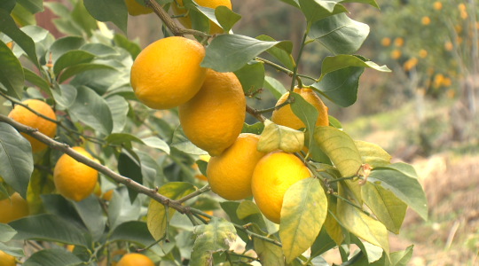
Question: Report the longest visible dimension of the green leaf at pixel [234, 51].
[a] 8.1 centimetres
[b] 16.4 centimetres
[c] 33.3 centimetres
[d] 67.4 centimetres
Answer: [a]

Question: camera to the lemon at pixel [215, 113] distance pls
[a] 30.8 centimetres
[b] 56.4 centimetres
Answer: [b]

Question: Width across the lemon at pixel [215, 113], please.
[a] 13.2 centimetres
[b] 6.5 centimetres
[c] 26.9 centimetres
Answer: [b]

